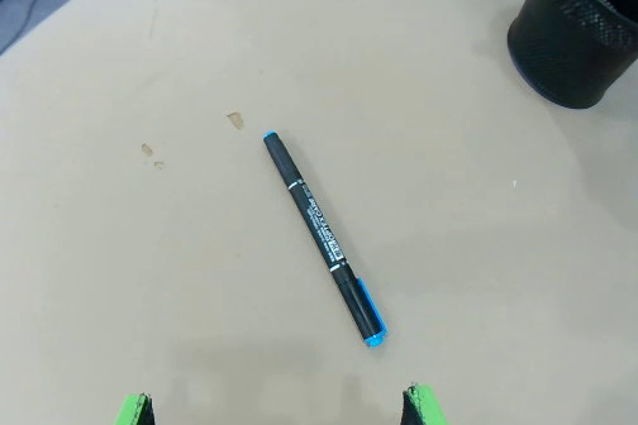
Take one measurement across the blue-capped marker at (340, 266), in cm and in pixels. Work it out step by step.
Physical size ≈ 13.1 cm
Endpoints: (272, 131), (380, 343)
Size in pixels = √((380 - 272)² + (343 - 131)²) = 238 px
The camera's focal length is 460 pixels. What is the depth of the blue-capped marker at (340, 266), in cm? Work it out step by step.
Depth = focal length × physical size / size in pixels = 460 × 13.1 / 238 = 25.3 cm
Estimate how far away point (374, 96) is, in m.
0.254
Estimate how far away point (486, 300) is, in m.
0.233
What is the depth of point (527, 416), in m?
0.222
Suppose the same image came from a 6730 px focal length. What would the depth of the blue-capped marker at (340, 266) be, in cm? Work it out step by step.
Depth = focal length × physical size / size in pixels = 6730 × 13.1 / 238 = 370.4 cm
